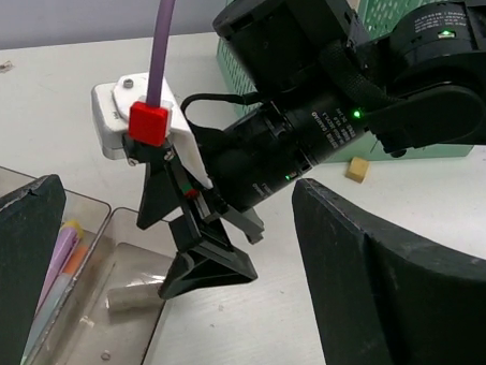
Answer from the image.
Relative to the gripper, the stub at [129, 298] is on the left.
Depth-wise, along the approach, the stub at [129, 298] lies in front of the fingers by 2.2 inches.
